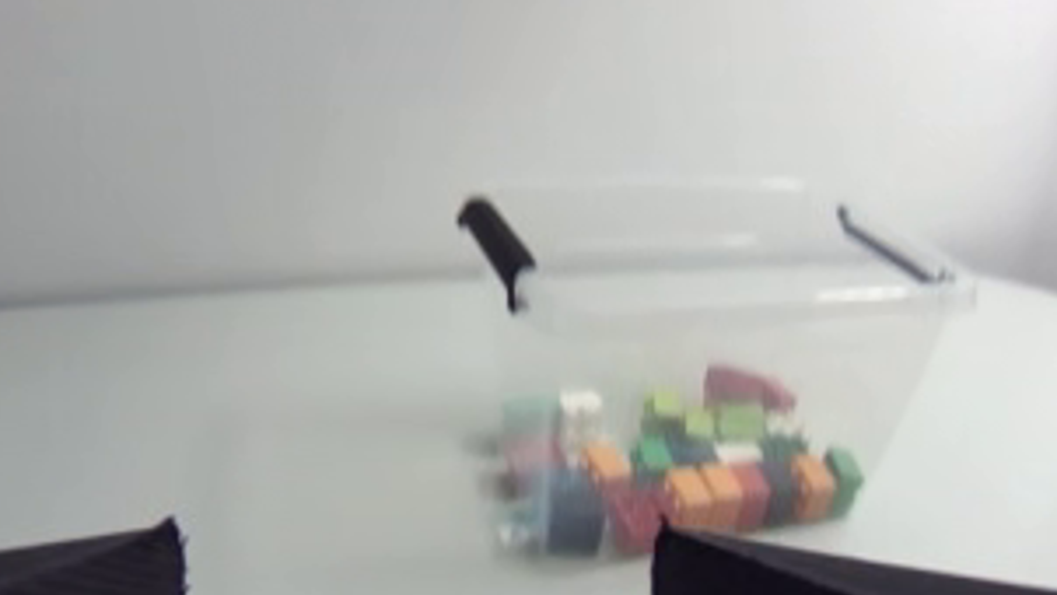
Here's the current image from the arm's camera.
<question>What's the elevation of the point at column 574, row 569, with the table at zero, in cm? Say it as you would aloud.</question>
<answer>Zero centimetres.</answer>
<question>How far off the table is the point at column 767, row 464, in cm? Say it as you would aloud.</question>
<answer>Six centimetres.</answer>
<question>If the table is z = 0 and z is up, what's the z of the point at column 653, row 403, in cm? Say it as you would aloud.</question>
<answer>Twelve centimetres.</answer>
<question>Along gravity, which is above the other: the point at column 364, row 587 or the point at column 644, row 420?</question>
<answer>The point at column 644, row 420.</answer>
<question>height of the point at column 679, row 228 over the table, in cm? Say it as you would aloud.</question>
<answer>Fifteen centimetres.</answer>
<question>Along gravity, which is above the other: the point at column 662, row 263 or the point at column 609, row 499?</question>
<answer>The point at column 662, row 263.</answer>
